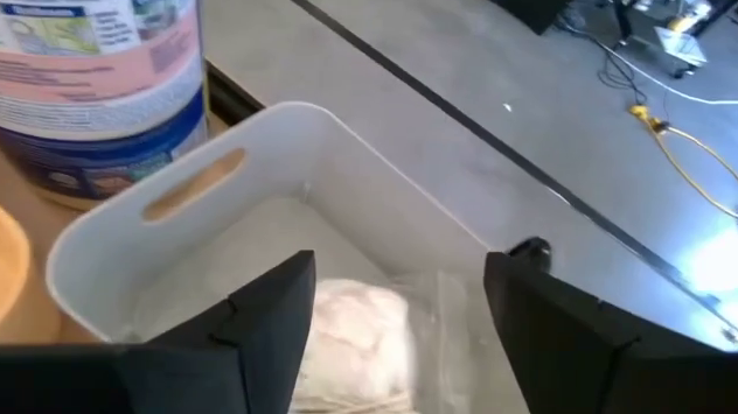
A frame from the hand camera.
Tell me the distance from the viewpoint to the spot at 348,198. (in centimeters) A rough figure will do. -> About 23 cm.
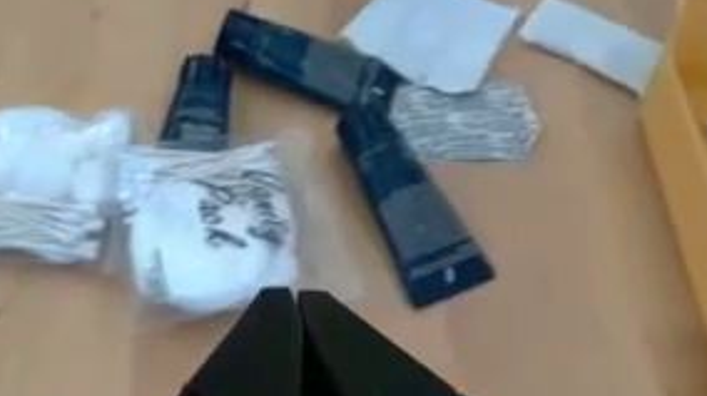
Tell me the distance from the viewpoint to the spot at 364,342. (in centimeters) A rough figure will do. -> About 9 cm.
